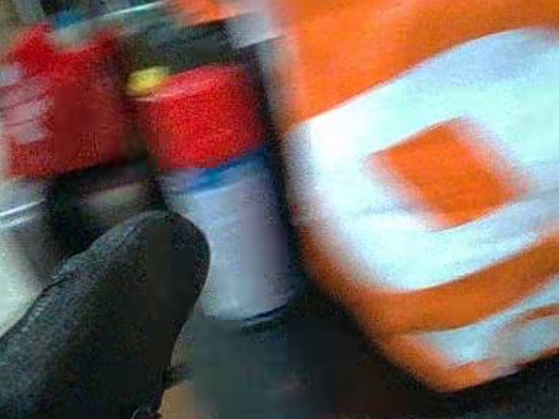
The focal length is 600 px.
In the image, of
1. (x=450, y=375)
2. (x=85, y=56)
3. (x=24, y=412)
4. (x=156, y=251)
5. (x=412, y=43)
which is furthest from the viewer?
(x=85, y=56)

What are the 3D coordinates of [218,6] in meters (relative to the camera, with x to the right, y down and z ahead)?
(-0.043, -0.145, 0.426)

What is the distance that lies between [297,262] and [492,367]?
0.176 metres

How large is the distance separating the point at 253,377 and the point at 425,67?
11.12 inches

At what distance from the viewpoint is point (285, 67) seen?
0.336 meters

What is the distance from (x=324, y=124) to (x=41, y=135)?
747mm

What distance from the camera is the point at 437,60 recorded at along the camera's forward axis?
28.4 cm

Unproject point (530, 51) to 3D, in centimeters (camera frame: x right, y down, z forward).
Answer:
(12.5, -7.8, 28.0)

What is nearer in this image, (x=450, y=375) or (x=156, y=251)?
(x=156, y=251)

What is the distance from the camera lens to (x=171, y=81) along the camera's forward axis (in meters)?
0.413

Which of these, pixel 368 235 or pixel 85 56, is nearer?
pixel 368 235

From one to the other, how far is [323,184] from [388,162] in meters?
0.048

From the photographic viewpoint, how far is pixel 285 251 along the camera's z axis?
467 mm

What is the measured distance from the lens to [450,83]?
0.947 ft

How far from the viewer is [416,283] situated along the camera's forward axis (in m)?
0.345

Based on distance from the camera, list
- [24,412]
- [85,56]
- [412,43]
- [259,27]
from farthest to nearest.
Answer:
[85,56] → [259,27] → [412,43] → [24,412]

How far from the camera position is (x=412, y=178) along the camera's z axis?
0.313 metres

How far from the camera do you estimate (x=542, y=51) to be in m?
0.280

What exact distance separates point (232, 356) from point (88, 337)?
0.429 meters

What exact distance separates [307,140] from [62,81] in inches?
27.71

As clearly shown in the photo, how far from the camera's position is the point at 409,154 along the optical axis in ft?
1.007

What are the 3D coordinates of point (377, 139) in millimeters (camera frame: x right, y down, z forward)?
(52, -37, 308)

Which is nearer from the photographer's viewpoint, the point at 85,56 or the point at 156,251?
the point at 156,251
